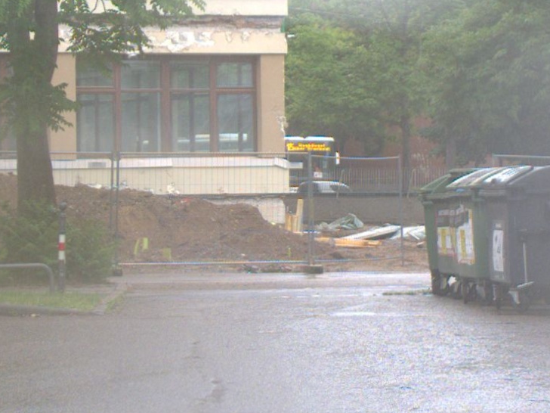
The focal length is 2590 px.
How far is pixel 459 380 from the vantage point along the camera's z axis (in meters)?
18.3

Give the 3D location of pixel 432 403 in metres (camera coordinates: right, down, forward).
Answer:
(1.00, 1.24, 16.51)

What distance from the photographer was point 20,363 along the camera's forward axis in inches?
801

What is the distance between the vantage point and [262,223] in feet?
174

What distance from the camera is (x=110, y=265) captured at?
33703mm

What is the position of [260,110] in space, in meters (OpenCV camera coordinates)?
(-0.37, -2.38, 65.00)

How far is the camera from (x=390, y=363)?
1964cm

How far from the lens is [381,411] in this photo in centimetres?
1611

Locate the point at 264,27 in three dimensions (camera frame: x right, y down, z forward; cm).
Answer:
(-28, -445, 6503)

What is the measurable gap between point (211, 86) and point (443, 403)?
48.2 m

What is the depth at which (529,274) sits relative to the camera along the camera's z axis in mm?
25659

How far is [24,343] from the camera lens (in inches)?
872

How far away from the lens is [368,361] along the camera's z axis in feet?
65.8
